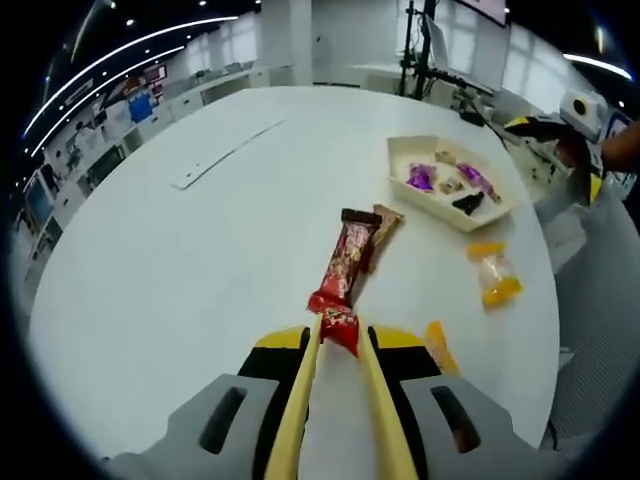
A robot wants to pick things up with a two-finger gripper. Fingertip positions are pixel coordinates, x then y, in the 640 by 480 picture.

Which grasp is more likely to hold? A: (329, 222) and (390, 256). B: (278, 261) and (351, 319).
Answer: A

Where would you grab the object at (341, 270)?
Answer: [[325, 231], [385, 259]]

